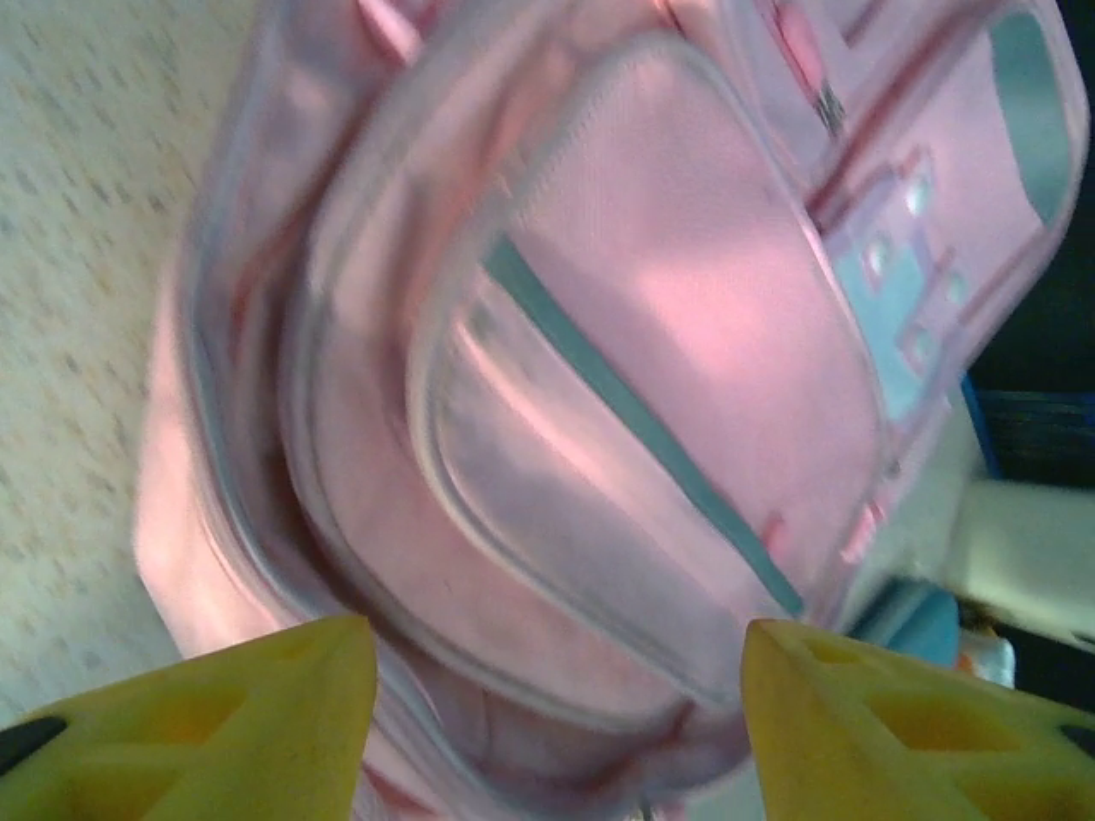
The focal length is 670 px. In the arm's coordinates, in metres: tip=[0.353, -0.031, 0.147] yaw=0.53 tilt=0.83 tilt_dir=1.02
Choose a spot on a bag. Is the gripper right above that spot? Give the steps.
Bag: pixel (575, 312)
Where the gripper would land: (300, 524)
Error right in the image ≈ 0.062 m
Error up in the image ≈ 0.050 m
Image right, in the arm's axes = (cos(yaw), sin(yaw)) = (cos(0.53), sin(0.53)) = (0.863, 0.506)
Image up, in the arm's axes = (-sin(yaw), cos(yaw)) = (-0.506, 0.863)
Move = error right · image right + error up · image up = 0.062 · (0.863, 0.506) + 0.050 · (-0.506, 0.863) = (0.028, 0.075) m
Target = tip + move = (0.353, -0.031) + (0.028, 0.075) = (0.381, 0.044) m
Distance to move = √(0.028² + 0.075²) = 0.080 m
Lined up (within 0.02 m)? 0.080 ≥ 0.02, so no
